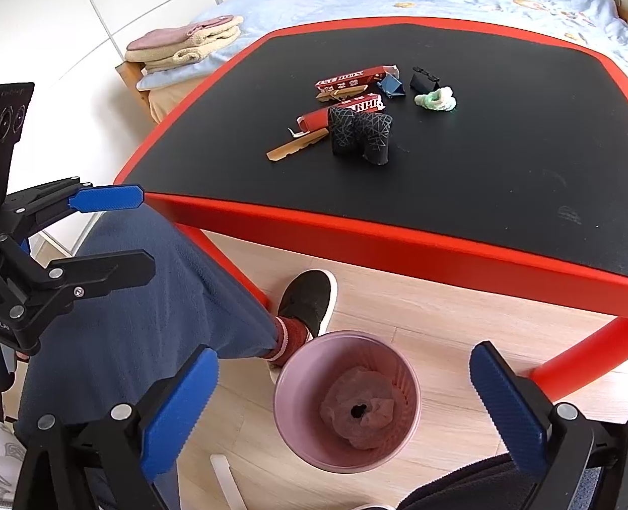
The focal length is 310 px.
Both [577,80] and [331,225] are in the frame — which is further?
[577,80]

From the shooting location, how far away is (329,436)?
0.49m

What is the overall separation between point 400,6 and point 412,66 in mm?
662

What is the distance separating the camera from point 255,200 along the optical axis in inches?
9.88

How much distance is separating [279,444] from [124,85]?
1.68m

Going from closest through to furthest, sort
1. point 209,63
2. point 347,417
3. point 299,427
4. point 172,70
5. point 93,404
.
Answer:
point 93,404, point 299,427, point 347,417, point 209,63, point 172,70

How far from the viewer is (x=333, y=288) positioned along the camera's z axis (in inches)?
27.35

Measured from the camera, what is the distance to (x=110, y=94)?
1.14 m

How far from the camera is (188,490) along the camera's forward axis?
0.54 meters

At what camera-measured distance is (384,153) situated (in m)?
0.22

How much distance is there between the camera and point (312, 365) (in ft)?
1.58

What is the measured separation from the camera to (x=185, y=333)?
0.30 metres

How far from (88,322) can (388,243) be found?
238 millimetres

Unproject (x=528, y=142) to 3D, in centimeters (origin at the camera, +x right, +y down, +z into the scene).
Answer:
(18.2, -10.0, 20.8)

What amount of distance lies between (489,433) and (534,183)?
0.50m

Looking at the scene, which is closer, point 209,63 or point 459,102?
point 459,102

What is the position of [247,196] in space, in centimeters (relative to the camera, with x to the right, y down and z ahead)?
(-5.7, -5.0, 25.7)
